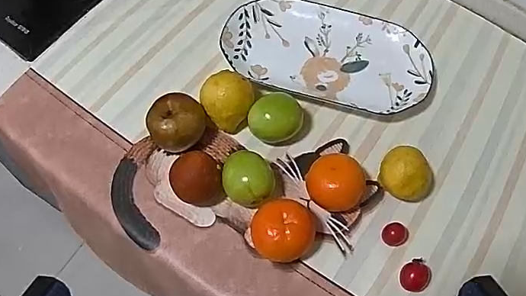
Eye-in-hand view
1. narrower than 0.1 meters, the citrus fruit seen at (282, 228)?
yes
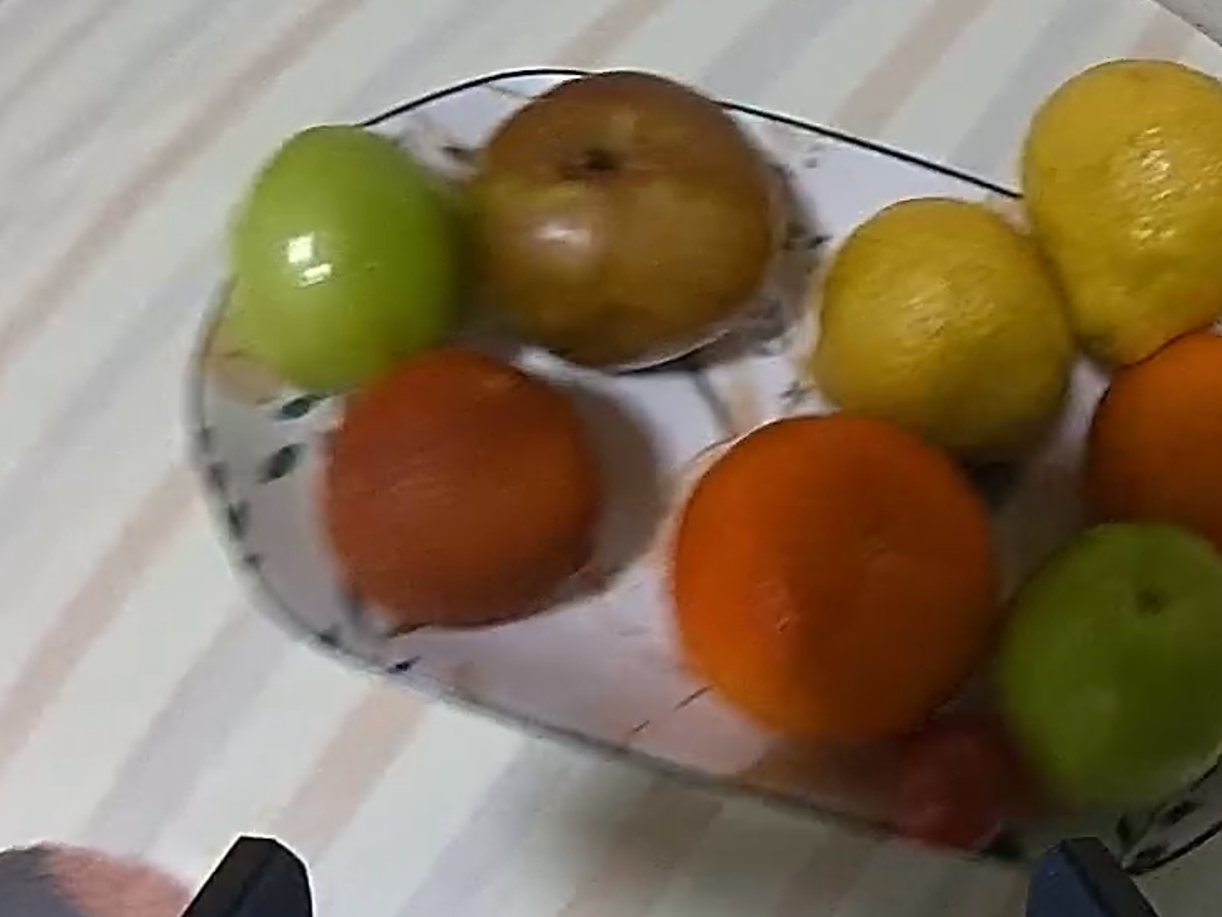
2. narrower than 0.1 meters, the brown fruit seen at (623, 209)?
yes
